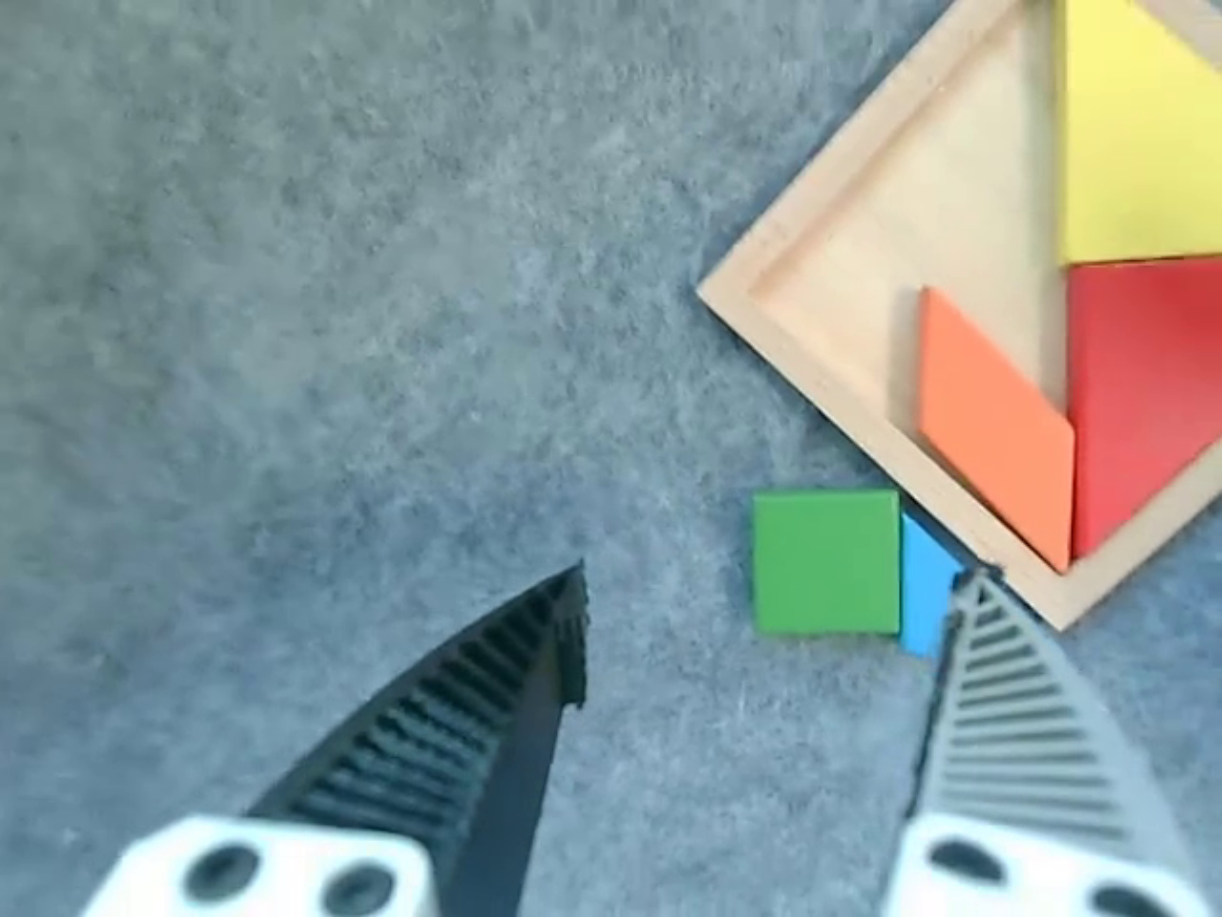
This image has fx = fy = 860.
The yellow triangle at (1138, 106) has a depth from the camera of 0.19 m.
The square wooden tray sits 0.21 m from the camera.
In camera coordinates, the green square has a depth of 0.21 m.
The photo places the red triangle at (1142, 316) at a depth of 0.19 m.
